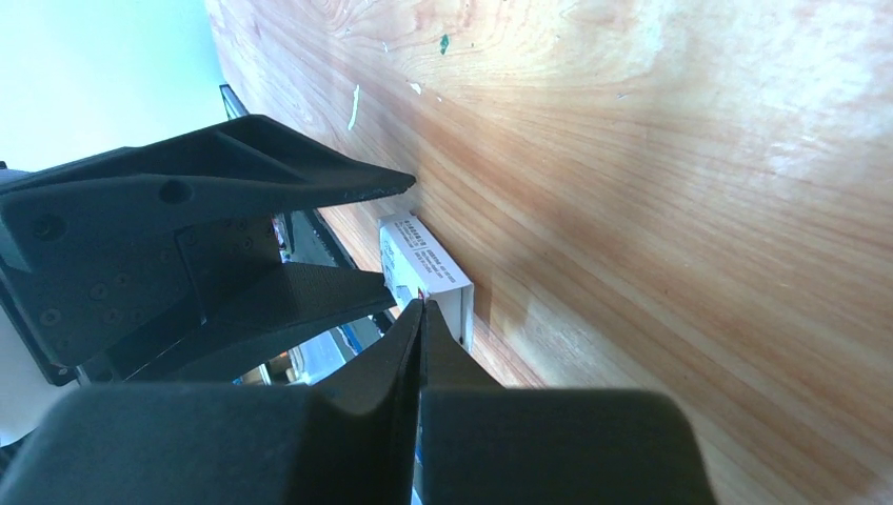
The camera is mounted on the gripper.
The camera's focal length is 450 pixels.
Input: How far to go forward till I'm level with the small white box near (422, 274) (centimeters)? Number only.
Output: 1.4
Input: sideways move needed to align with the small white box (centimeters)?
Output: 0.1 to the left
